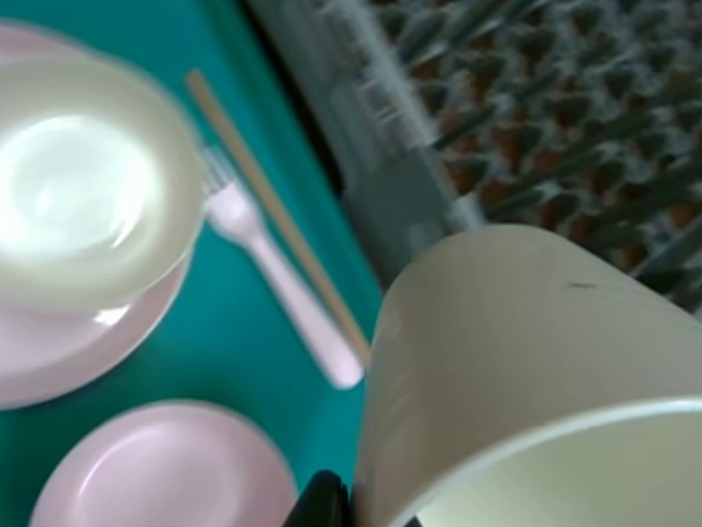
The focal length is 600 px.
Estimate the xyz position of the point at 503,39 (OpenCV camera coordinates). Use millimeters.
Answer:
(105, -154, 418)

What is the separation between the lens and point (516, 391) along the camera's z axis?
74 mm

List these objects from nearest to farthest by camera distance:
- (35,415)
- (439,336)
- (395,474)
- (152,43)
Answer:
(395,474)
(439,336)
(35,415)
(152,43)

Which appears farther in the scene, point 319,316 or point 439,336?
point 319,316

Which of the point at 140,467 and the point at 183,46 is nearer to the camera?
the point at 140,467

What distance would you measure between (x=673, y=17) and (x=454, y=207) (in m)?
0.322

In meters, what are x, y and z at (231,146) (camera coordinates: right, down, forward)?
(-0.069, -0.067, 0.348)

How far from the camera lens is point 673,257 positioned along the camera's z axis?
1.403 feet

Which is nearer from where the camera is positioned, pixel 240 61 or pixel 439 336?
pixel 439 336

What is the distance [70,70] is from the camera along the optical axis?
0.281 m

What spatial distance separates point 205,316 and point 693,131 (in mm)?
398

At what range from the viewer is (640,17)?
46.4cm

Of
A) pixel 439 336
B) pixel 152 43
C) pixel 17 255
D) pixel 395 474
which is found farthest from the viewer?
pixel 152 43

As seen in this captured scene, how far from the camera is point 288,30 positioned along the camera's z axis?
1.073 feet

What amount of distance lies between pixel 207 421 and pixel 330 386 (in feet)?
0.269

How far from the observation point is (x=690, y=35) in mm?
480

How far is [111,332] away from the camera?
29.5 cm

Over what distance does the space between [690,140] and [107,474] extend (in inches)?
18.43

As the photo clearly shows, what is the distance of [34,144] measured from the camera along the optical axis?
0.903 feet

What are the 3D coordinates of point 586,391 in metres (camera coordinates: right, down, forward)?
(0.027, 0.015, 0.068)

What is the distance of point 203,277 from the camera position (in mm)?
334

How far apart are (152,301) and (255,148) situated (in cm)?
11.1

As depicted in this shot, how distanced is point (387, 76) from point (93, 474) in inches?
9.51
